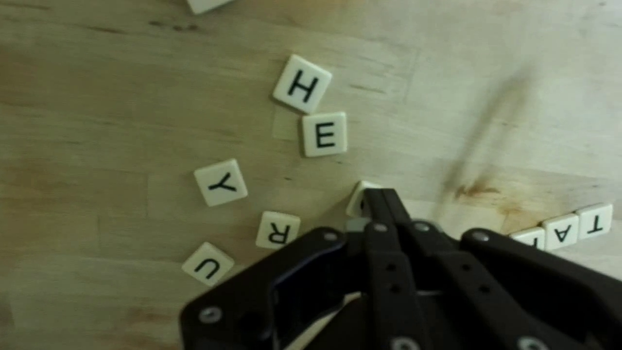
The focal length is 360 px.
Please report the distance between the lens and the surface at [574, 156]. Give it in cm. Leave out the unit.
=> 18.1
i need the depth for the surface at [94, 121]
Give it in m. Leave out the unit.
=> 0.146
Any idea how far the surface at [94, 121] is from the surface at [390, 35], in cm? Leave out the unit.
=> 12.6
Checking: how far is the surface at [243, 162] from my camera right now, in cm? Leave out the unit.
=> 16.1
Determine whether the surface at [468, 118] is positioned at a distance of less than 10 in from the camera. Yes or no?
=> yes
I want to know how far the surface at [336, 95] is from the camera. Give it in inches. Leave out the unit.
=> 6.0
